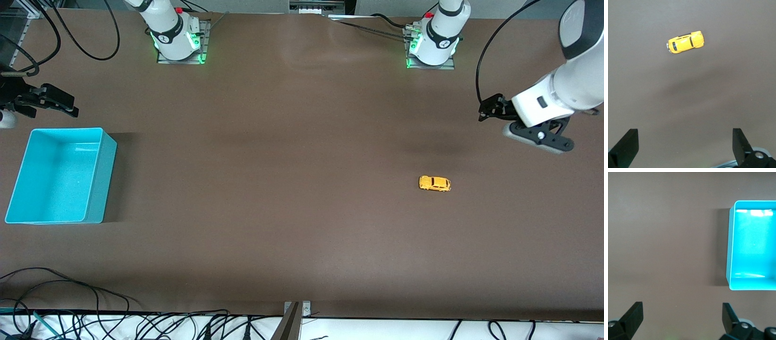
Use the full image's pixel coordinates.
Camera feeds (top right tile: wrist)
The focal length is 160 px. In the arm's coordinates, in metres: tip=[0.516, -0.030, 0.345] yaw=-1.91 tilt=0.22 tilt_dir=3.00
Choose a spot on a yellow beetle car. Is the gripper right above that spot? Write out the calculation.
Yellow beetle car: at (685, 42)
Spot straight below the gripper: (687, 57)
Gap right in the image ≈ -0.003 m
Gap up in the image ≈ 0.051 m
Image right, in the arm's axes = (cos(yaw), sin(yaw)) = (cos(-1.91), sin(-1.91)) = (-0.333, -0.943)
Image up, in the arm's axes = (-sin(yaw), cos(yaw)) = (0.943, -0.333)
Move = gap right × image right + gap up × image up = -0.003 × (-0.333, -0.943) + 0.051 × (0.943, -0.333) = (0.049, -0.014) m
New position = tip + move = (0.516, -0.030) + (0.049, -0.014) = (0.565, -0.044) m
Length of the move = √(0.049² + (-0.014)²) = 0.051 m
Lined up (within 0.02 m)? 0.051 ≥ 0.02, so no
